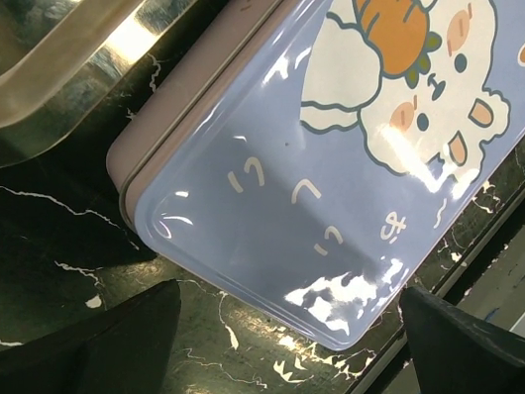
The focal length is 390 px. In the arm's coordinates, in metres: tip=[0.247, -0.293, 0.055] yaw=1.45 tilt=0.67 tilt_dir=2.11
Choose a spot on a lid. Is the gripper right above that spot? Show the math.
Lid: pixel (321, 178)
Going straight down, the gripper lands at: (292, 291)
Offset right in the image ~ 0.005 m
Offset up in the image ~ 0.047 m
Image right, in the arm's axes = (cos(yaw), sin(yaw)) = (cos(1.45), sin(1.45)) = (0.121, 0.993)
Image up, in the arm's axes = (-sin(yaw), cos(yaw)) = (-0.993, 0.121)
Move = offset right * image right + offset up * image up = 0.005 * (0.121, 0.993) + 0.047 * (-0.993, 0.121) = (-0.046, 0.011) m
Goal = tip + move = (0.247, -0.293) + (-0.046, 0.011) = (0.201, -0.282) m
Length of the move = sqrt((-0.046)**2 + 0.011**2) = 0.047 m
Lined up (within 0.02 m)? 0.047 >= 0.02, so no
